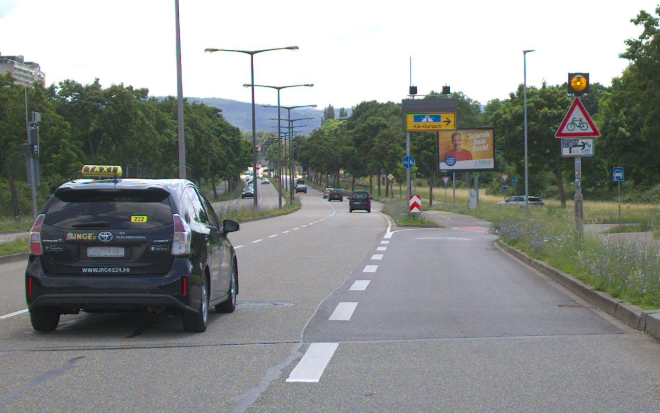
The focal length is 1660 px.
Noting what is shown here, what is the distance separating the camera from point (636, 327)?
17.9 m

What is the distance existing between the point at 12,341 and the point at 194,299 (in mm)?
1733

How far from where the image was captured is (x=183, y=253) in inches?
612

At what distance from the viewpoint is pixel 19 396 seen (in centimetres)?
1150

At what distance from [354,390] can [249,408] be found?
126cm

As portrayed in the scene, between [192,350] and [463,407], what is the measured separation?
423 cm

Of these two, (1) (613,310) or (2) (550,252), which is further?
(2) (550,252)

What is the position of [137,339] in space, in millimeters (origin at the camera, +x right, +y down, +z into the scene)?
(-1831, 1256, 15831)

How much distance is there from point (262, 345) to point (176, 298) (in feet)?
2.96

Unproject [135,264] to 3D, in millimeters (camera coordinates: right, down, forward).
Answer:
(-1805, 538, 15410)

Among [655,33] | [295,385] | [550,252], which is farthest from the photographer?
[655,33]

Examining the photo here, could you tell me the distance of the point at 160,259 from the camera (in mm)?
15462

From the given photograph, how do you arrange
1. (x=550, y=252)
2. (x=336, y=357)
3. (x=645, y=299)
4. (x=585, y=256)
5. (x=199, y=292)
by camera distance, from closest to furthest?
1. (x=336, y=357)
2. (x=199, y=292)
3. (x=645, y=299)
4. (x=585, y=256)
5. (x=550, y=252)

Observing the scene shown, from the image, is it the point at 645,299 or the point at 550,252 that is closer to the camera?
the point at 645,299

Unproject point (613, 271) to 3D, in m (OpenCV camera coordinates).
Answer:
(3.82, 0.87, 22.23)

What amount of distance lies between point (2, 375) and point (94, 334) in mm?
3534

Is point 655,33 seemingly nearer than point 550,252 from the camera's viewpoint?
No

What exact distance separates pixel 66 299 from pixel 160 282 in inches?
34.2

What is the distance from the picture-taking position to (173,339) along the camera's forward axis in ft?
52.5

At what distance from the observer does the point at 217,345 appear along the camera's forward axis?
15420mm

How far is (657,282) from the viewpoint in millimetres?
18509

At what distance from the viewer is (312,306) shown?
20.5m

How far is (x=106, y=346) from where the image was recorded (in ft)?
49.6
